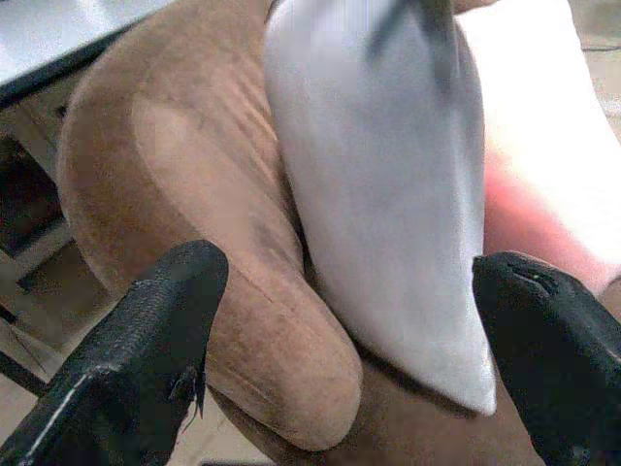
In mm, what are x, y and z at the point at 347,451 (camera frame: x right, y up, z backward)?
(38, -255, -460)

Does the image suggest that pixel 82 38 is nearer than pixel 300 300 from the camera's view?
No

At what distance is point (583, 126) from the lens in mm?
431

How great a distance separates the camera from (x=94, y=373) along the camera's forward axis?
5.5 centimetres

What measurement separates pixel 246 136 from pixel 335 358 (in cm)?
29.8

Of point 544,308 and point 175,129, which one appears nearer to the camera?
point 544,308

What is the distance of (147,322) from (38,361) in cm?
120.5

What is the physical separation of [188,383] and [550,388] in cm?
6.6

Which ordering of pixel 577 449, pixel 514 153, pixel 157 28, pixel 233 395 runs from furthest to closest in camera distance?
pixel 157 28, pixel 514 153, pixel 233 395, pixel 577 449

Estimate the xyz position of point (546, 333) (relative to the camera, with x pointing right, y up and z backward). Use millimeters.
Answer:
(42, -18, -72)

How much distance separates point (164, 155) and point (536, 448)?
0.394 metres

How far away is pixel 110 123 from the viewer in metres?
0.412

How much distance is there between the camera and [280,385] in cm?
32.9

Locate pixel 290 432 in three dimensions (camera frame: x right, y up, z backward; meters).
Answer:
(-0.022, -0.180, -0.356)

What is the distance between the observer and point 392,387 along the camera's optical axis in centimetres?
49.3

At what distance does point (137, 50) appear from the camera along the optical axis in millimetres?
491

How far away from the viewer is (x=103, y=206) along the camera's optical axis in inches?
14.20

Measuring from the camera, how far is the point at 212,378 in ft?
1.070

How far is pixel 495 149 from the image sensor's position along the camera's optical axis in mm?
420

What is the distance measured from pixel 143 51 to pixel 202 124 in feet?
0.439

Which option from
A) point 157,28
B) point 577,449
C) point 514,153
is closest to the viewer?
point 577,449

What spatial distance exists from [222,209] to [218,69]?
0.250 metres

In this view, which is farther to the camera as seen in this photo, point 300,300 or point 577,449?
point 300,300
